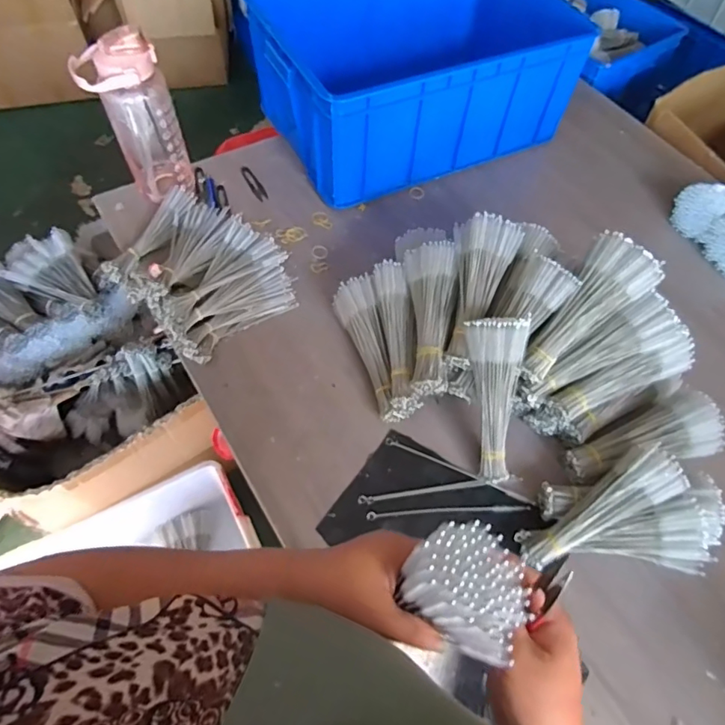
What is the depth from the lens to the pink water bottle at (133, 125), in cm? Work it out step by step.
Edge pixels: (98, 39), (191, 191)
Real size across the line of sight ~ 31.8 cm
Size in the image = sqrt((191 - 98)**2 + (191 - 39)**2) = 178 px
Focal length ~ 510 px
Depth = focal length * real size / size in the image = 510 * 31.8 / 178 = 91.1 cm
